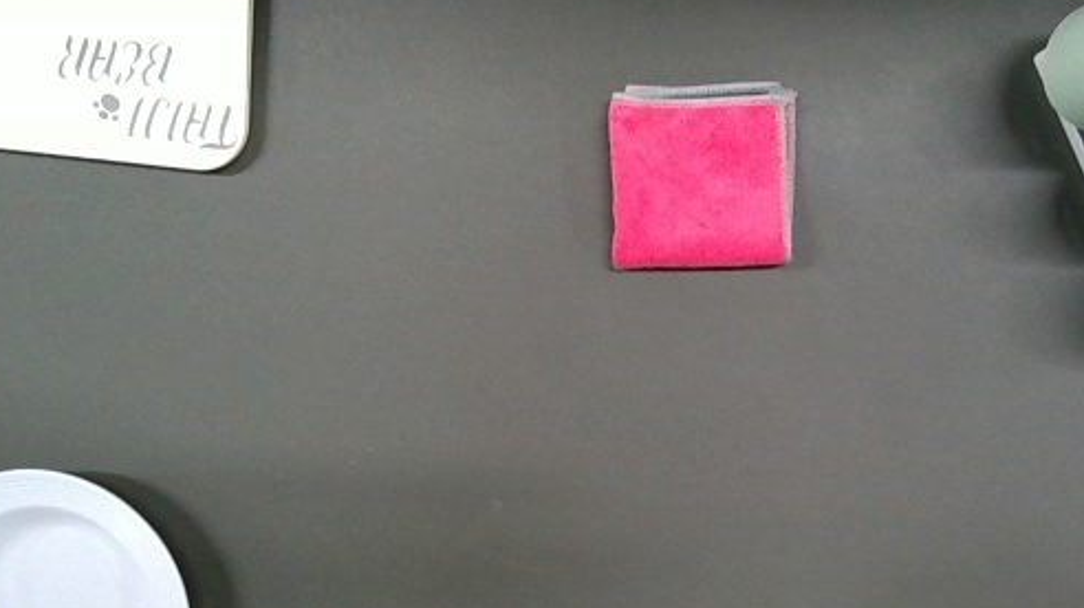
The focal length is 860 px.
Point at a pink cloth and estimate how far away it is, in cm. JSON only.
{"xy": [699, 155], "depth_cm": 56.9}
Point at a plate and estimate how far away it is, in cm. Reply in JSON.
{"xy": [62, 600], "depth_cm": 65.9}
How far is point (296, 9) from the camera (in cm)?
58.9
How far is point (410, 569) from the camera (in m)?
0.641
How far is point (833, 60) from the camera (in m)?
0.571
